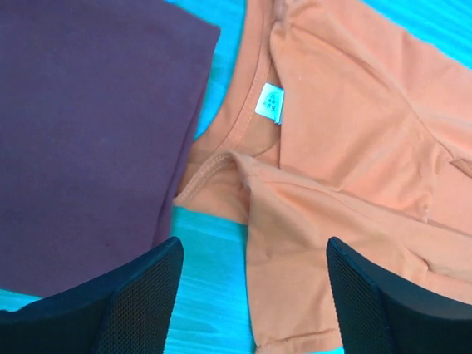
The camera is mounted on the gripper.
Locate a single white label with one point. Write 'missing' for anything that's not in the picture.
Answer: <270, 101>
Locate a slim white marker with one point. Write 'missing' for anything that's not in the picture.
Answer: missing
